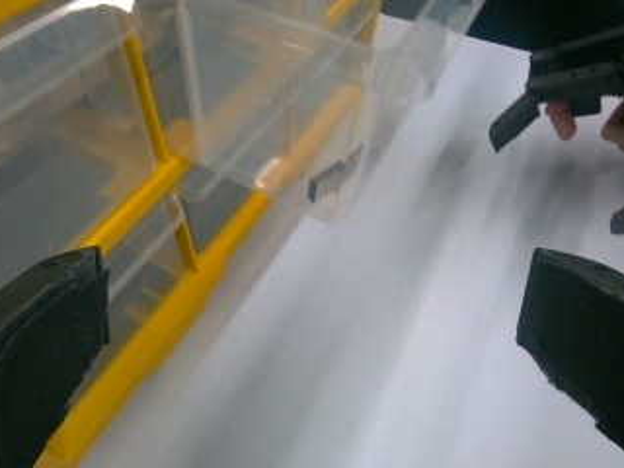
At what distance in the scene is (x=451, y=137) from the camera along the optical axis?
39.8 cm

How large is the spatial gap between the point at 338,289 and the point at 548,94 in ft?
0.65

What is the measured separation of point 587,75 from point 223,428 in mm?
317

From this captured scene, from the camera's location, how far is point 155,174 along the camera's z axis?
0.18 m

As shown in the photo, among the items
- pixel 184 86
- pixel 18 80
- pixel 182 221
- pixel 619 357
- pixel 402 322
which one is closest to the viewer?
pixel 619 357

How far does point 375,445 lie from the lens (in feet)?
0.79

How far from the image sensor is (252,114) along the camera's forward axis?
150 mm

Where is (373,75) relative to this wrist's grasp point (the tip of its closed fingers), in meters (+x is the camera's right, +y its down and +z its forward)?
(0.017, -0.051, 0.004)

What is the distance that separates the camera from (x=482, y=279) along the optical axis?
12.21 inches

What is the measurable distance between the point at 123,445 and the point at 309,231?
0.19 m

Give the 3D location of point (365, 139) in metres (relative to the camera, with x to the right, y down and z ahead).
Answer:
(0.017, -0.030, 0.138)

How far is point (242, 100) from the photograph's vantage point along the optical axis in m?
0.15

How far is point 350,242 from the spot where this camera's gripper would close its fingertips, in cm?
21.0

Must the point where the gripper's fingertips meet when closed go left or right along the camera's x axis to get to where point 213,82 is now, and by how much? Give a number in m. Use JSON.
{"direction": "left", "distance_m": 0.034}

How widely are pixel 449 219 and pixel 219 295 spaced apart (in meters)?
0.19

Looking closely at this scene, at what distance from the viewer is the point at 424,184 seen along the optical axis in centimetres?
36.1

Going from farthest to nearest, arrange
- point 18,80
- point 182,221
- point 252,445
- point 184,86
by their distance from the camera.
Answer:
point 252,445 → point 182,221 → point 184,86 → point 18,80

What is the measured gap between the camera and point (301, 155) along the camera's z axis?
0.510 ft

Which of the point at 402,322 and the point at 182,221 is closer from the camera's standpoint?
the point at 182,221

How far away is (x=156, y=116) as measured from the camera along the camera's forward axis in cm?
16.9

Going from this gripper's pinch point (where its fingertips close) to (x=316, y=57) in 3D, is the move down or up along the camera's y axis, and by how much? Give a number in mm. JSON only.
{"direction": "up", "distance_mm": 58}

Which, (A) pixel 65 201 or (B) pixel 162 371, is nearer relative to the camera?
(A) pixel 65 201

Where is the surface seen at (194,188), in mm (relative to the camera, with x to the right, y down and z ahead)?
(-59, -23, 205)

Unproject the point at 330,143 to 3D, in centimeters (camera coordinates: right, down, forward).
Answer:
(0.6, -3.1, 14.5)

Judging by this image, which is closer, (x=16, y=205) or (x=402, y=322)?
(x=16, y=205)

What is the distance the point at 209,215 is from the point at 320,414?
13.5 cm

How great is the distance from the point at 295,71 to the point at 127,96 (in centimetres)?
6.9
